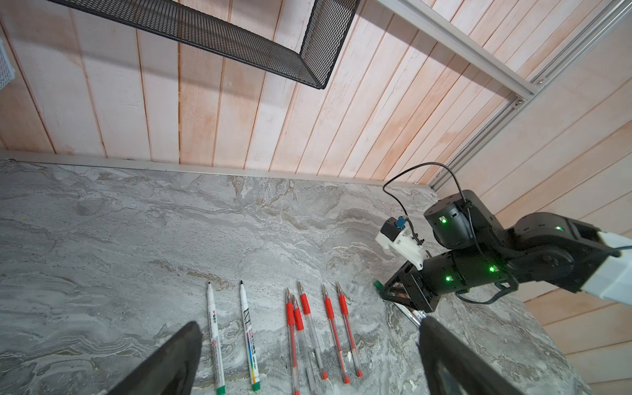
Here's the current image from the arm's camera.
Pixel (114, 256) vs pixel (275, 30): is the first one nearer the camera? Answer in JSON.
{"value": true}

Distance of pixel (314, 335) relative to pixel (219, 170) in mm? A rough figure will do. Answer in JSON.
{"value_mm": 363}

How far off is pixel (314, 335) from whoever took this picture in mm? A rough figure will do. Answer in JSON.
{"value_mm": 348}

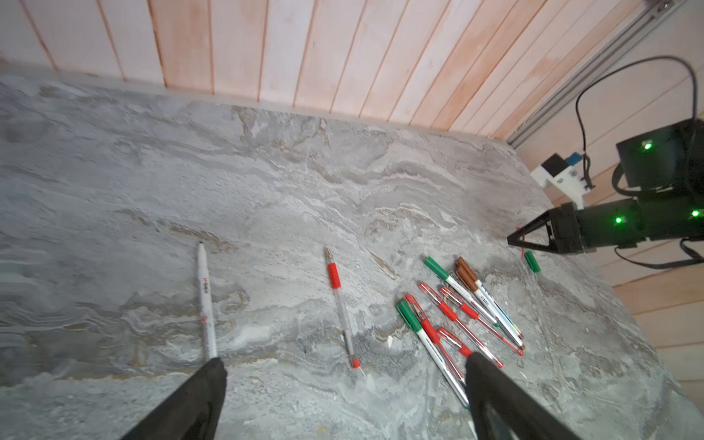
Pixel (356, 139) vs pixel (202, 244): is the first one nearer the camera? Answer in JSON.
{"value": false}

Distance of pixel (356, 139) relative to pixel (276, 322) in mm? A rough figure will do. Answer in JSON.
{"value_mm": 336}

How far off is pixel (575, 275) from whoever took this picture in mm? A rough figure will do. Answer in JSON.
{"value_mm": 532}

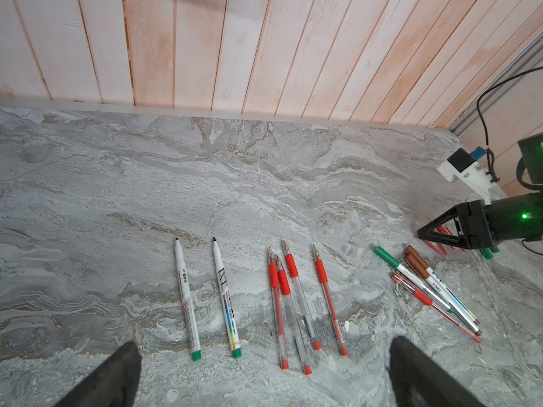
Pixel (461, 213) vs pixel (14, 308): is the first one nearer the camera? Answer in JSON.
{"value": false}

Distance of pixel (289, 49) relative to pixel (31, 140) in mm? A rough figure will do. Answer in JSON.
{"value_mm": 421}

How far off is pixel (12, 325) from whoever took this picture in mm? A rough figure will do. Answer in JSON.
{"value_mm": 225}

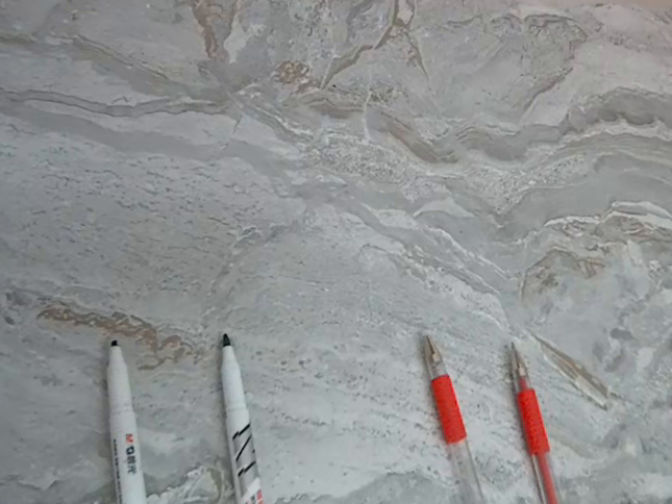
Pixel (663, 458) vs pixel (550, 60): is the first one nearer the camera? Answer in JSON.
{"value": true}

Distance of pixel (389, 422) relative to pixel (463, 131) in mm? A rough figure will do. Answer in JSON.
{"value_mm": 187}

How far off is pixel (463, 131) from whoever took this picture in mm? A rough figure will do. Answer in JSON.
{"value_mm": 444}

